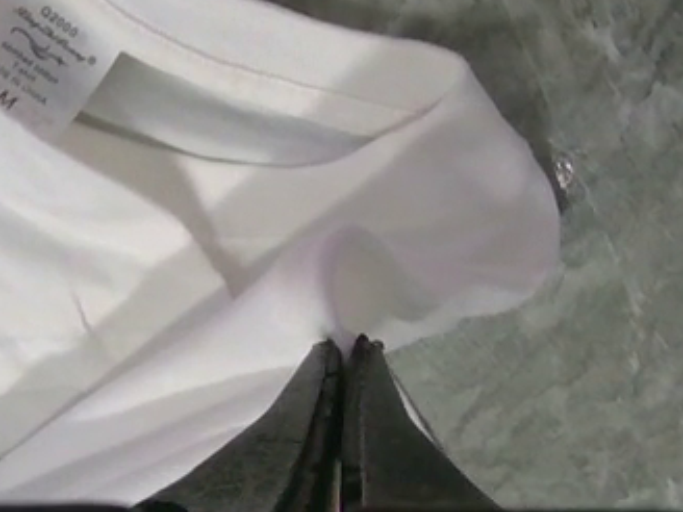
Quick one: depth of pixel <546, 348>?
approx. 21.6 cm
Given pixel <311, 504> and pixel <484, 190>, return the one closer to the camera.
pixel <311, 504>
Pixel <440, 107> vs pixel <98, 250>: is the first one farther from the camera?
no
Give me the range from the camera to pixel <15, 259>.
approx. 25.1 cm
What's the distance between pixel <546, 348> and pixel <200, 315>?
approx. 9.8 cm
